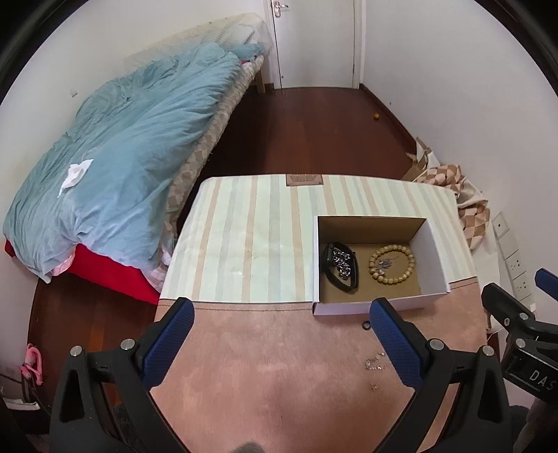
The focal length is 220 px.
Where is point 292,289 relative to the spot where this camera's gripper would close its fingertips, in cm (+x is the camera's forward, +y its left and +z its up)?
(17.6, -1.8, -4.4)

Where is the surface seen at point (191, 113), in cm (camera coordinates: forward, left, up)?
(49.7, 25.0, 34.7)

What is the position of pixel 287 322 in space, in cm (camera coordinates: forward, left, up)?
(28.1, -1.0, -12.0)

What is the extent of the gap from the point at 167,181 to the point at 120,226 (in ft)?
0.475

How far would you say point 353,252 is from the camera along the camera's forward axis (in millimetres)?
307

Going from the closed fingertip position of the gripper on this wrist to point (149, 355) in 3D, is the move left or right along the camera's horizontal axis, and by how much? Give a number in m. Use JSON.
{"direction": "left", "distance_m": 0.048}

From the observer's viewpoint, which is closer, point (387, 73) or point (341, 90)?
point (387, 73)

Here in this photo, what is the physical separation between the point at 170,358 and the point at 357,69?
2581 millimetres

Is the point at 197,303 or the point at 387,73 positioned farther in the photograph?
the point at 387,73

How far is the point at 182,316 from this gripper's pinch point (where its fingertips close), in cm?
6.1

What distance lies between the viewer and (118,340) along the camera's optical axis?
0.675 m

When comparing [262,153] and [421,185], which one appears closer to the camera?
[421,185]

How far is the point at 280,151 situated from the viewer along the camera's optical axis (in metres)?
1.243

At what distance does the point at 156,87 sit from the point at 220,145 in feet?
2.093

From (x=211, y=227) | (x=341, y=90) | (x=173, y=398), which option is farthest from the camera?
(x=341, y=90)

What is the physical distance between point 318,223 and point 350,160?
3.345 feet

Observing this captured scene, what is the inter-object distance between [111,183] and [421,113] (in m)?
1.522

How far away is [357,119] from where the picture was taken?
1438 mm

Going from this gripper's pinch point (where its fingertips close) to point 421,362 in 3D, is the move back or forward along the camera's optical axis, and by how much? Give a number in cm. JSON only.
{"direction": "back", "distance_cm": 7.6}

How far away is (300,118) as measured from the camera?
1472 mm

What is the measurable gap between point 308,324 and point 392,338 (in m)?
0.211

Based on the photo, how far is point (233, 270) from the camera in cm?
33.1

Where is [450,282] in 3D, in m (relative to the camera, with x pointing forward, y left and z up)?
(0.277, -0.293, -0.080)

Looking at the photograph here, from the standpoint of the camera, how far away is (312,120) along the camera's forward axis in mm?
1451

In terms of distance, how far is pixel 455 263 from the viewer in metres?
0.293

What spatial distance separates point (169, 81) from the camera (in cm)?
94.0

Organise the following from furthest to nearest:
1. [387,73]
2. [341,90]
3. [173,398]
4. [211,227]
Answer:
[341,90]
[387,73]
[211,227]
[173,398]
